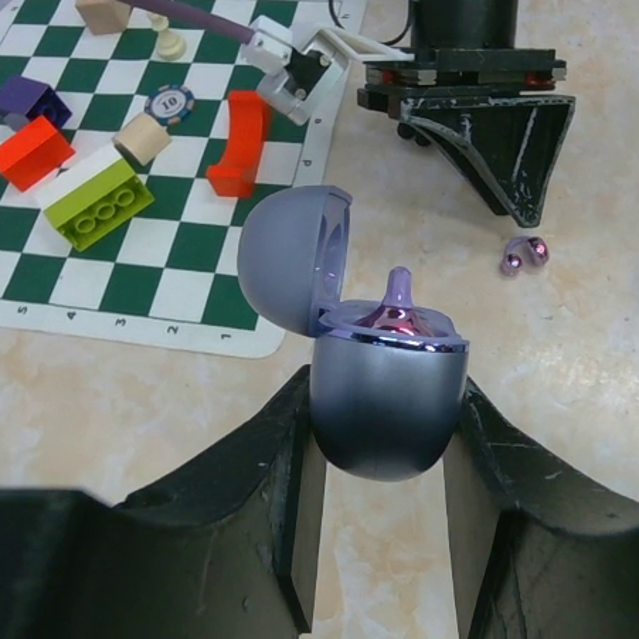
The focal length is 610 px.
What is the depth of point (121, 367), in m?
0.388
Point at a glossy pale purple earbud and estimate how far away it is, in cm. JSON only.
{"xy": [537, 247], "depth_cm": 37.6}
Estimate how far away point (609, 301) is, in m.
0.372
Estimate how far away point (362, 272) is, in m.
0.398
